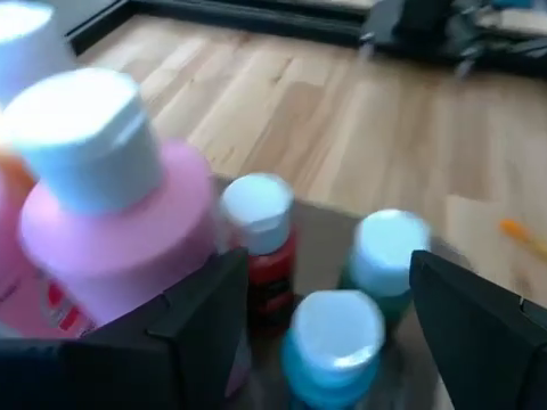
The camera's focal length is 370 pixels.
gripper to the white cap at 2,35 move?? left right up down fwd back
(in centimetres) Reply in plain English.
The end effector reaches the white cap at 2,35 with its fingertips after moving 8.9 cm left, 6.5 cm up and 1.1 cm forward.
